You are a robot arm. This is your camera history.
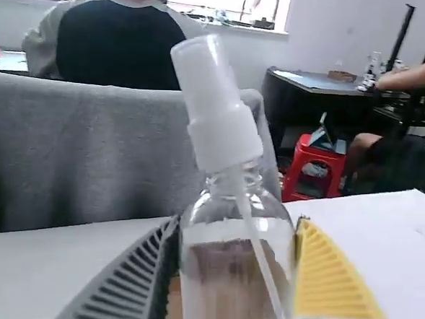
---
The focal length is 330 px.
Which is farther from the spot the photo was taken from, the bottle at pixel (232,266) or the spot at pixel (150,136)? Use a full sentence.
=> Between the spot at pixel (150,136) and the bottle at pixel (232,266), the one that lies farther from the camera is the spot at pixel (150,136).
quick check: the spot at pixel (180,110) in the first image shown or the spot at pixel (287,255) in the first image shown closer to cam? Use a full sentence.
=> Of the spot at pixel (287,255) in the first image shown and the spot at pixel (180,110) in the first image shown, the one nearer the lens is the spot at pixel (287,255) in the first image shown.
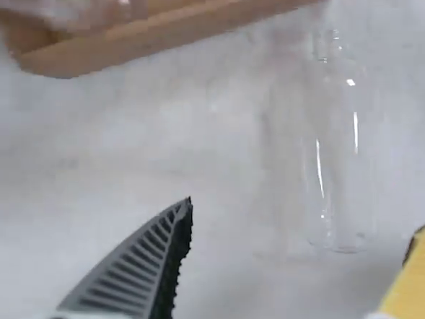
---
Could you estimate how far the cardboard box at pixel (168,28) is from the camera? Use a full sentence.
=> In this image, the depth of the cardboard box at pixel (168,28) is roughly 13.9 cm.
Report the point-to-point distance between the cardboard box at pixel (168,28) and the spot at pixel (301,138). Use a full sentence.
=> Measured in 3D, the distance from the cardboard box at pixel (168,28) to the spot at pixel (301,138) is 10.3 cm.
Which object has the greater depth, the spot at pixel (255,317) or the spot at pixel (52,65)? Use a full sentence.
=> In terms of distance to the camera, between the spot at pixel (255,317) and the spot at pixel (52,65) the larger belongs to the spot at pixel (255,317).
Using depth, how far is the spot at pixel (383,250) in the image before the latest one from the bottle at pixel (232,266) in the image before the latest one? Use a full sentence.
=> The 3D distance between the spot at pixel (383,250) in the image before the latest one and the bottle at pixel (232,266) in the image before the latest one comes to 48.7 cm.
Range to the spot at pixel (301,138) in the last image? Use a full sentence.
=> Along the camera's viewing axis, the spot at pixel (301,138) in the last image is 19.7 cm out.
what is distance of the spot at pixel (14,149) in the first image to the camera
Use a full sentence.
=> The spot at pixel (14,149) in the first image is at a depth of 47.9 cm.
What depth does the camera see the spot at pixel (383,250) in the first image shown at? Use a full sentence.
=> In camera coordinates, the spot at pixel (383,250) in the first image shown has a depth of 50.4 cm.
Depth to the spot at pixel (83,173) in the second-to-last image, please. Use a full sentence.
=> The camera sees the spot at pixel (83,173) in the second-to-last image at a depth of 50.2 cm.
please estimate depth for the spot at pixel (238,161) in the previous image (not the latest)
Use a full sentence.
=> The distance from the camera to the spot at pixel (238,161) in the previous image (not the latest) comes out to 10.4 cm.
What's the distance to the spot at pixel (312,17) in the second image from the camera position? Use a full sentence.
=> Along the camera's viewing axis, the spot at pixel (312,17) in the second image is 18.9 cm out.
